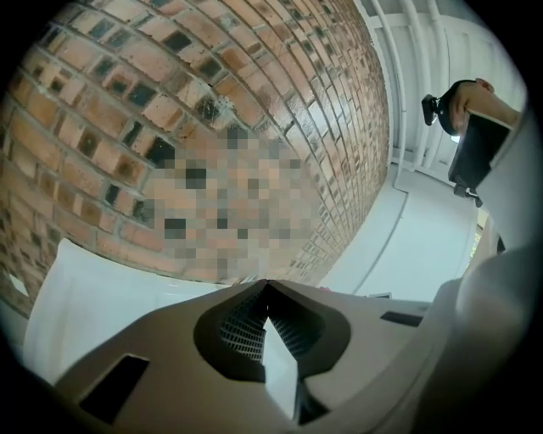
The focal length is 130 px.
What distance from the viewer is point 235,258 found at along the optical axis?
1.353 feet

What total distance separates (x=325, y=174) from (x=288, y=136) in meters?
0.25

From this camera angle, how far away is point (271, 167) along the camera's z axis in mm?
334

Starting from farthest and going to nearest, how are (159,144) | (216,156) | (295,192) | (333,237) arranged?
(333,237) → (295,192) → (216,156) → (159,144)

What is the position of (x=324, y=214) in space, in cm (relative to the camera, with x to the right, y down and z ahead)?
(28.2, -0.2, 63.8)

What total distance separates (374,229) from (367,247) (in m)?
0.24

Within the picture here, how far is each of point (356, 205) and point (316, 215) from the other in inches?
24.31

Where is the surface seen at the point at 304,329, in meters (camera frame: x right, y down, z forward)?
(0.021, 0.070, 0.061)

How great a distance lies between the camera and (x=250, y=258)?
46.0 centimetres

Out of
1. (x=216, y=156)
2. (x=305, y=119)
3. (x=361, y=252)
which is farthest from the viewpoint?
(x=361, y=252)

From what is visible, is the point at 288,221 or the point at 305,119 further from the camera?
the point at 288,221

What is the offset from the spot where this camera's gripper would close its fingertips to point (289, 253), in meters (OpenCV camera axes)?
(0.088, 0.142, 0.503)

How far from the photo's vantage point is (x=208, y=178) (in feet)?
0.84

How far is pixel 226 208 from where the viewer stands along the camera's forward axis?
31.6 centimetres

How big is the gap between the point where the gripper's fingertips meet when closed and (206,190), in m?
0.24

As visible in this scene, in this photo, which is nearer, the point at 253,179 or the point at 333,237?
the point at 253,179

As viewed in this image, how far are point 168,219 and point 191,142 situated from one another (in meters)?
0.17

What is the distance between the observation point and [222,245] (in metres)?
0.36

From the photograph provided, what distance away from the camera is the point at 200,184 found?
25.2 centimetres

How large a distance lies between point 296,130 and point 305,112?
0.07 metres

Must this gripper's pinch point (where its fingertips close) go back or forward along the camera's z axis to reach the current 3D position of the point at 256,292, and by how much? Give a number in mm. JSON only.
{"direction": "back", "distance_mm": 22}

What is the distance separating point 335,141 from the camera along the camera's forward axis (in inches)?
17.34

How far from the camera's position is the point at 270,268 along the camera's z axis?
0.57 metres

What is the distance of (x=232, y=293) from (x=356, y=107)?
79.5 cm

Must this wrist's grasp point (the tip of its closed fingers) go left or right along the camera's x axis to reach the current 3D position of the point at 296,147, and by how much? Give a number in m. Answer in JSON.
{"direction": "right", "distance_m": 0.069}

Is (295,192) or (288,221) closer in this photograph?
(295,192)

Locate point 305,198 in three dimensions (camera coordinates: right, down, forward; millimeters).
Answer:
(133, -60, 481)
